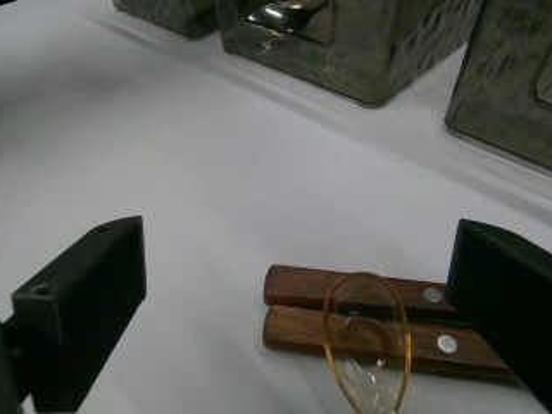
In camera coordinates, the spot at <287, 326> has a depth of 13.5 centimeters.
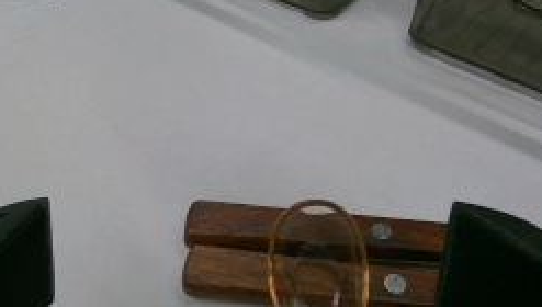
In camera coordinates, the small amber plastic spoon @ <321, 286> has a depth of 13.9 centimeters.
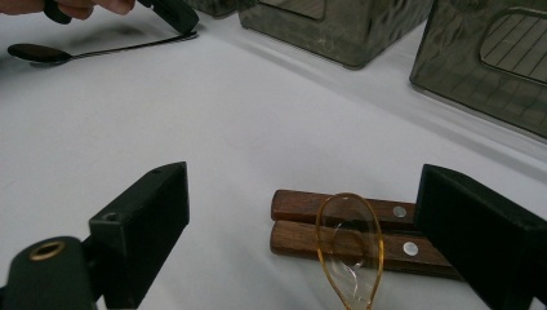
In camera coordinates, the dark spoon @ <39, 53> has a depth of 28.3 centimeters.
